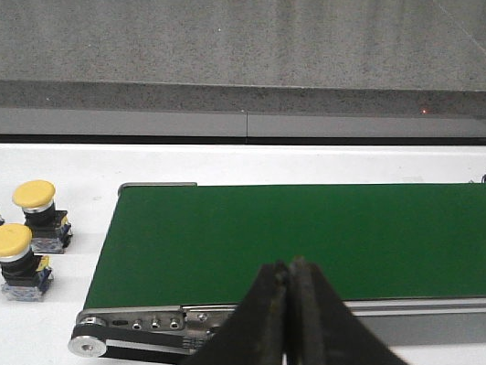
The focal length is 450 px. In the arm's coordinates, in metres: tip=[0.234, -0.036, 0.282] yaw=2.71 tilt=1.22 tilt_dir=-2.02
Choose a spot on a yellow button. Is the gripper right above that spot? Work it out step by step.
Yellow button: at (34, 194)
Where the gripper would land: below the image
Offset right in the image: about -0.226 m
Offset up in the image: about 0.265 m
Image right, in the arm's axes = (cos(yaw), sin(yaw)) = (cos(2.71), sin(2.71)) = (-0.908, 0.418)
Image up, in the arm's axes = (-sin(yaw), cos(yaw)) = (-0.418, -0.908)
Move = offset right * image right + offset up * image up = -0.226 * (-0.908, 0.418) + 0.265 * (-0.418, -0.908) = (0.094, -0.335) m
Target = tip + move = (0.234, -0.036) + (0.094, -0.335) = (0.328, -0.371) m
Distance to move = sqrt(0.094^2 + (-0.335)^2) = 0.348 m
Lined up (within 0.02 m)? 0.348 >= 0.02, so no
